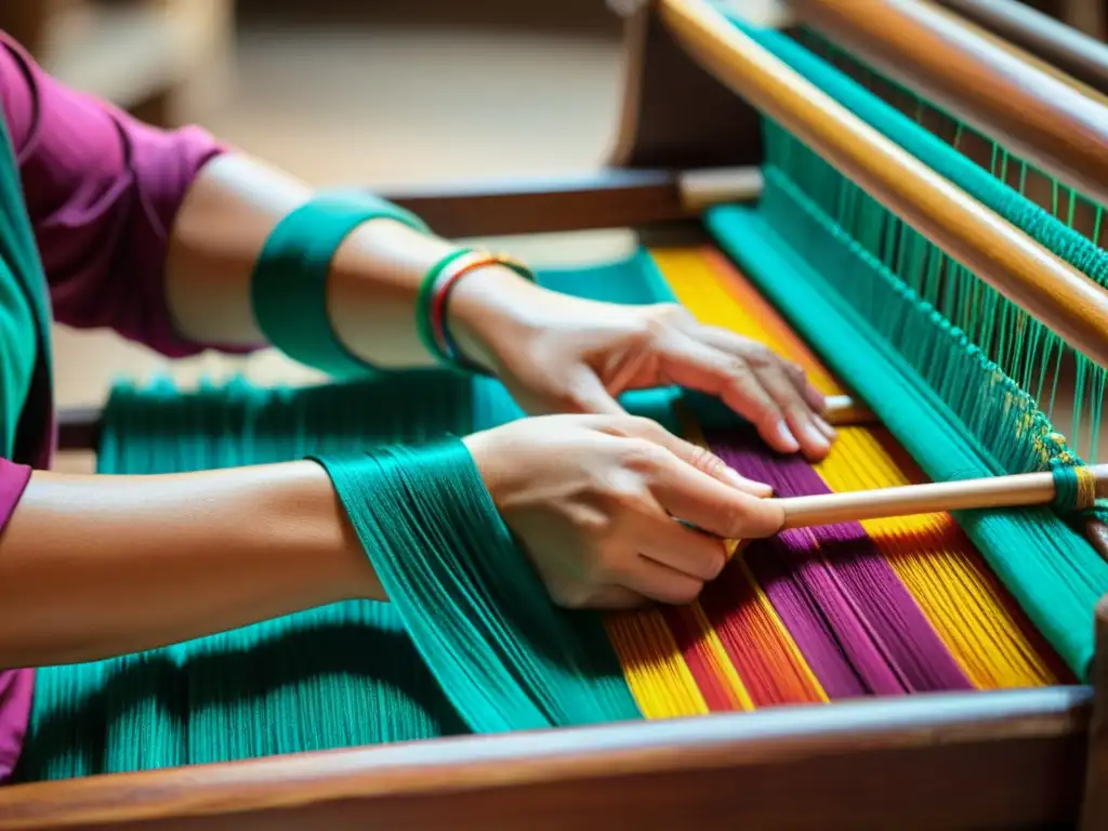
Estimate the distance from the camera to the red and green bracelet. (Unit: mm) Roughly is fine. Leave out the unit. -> 800
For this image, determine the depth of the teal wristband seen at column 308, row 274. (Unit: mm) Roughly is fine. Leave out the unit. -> 820
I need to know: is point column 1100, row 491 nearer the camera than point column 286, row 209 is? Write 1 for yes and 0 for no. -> 1
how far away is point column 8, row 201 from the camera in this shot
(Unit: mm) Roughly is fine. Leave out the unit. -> 713
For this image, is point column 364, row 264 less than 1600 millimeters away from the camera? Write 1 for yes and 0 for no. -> 1
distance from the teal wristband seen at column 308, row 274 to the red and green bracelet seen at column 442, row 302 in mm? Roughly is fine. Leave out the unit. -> 70
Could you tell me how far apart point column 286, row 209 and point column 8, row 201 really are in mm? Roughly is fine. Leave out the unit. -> 161
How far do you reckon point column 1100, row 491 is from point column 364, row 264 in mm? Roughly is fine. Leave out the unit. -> 357
